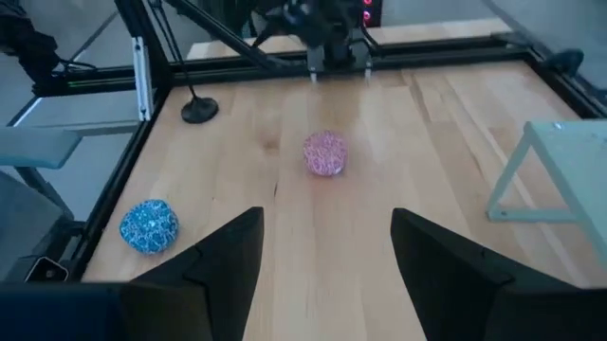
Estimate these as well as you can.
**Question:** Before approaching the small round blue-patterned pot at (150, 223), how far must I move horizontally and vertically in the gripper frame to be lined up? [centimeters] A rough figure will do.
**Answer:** 19cm left, then 13cm down

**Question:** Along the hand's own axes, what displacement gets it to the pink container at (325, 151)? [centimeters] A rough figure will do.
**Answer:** 2cm right, then 7cm down, then 31cm forward

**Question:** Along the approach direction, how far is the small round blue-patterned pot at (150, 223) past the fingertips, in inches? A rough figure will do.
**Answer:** 9in

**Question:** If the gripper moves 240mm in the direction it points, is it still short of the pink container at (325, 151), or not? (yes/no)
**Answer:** Yes

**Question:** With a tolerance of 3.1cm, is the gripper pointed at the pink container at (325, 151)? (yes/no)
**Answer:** No

